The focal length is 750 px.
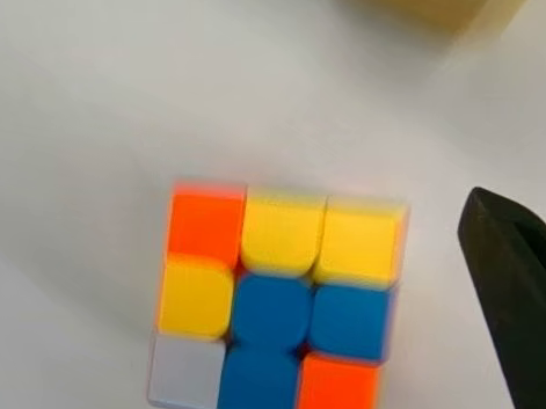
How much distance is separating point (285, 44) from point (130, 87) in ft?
0.192

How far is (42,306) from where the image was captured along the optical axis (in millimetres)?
267

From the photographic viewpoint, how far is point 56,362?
0.264 metres

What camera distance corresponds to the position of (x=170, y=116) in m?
0.275

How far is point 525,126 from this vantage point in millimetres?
274

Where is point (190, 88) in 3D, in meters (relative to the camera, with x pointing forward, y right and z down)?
(0.276, -0.031, -0.042)

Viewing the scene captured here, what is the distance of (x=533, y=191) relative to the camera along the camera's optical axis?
271mm

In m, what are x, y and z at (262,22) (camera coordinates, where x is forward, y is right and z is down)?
(0.280, -0.005, -0.066)

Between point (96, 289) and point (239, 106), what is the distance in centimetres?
8.4

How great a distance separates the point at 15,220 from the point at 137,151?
5.3cm

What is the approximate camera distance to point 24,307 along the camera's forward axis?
0.267 metres

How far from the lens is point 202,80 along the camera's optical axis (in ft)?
0.908

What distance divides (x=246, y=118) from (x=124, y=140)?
45 millimetres

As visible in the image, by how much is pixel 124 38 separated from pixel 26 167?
0.061 m

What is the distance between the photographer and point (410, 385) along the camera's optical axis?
262 mm

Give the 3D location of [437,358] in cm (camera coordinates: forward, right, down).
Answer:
(26.4, 5.4, 5.2)

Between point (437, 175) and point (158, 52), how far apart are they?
109mm

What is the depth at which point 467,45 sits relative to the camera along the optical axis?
27.7 centimetres
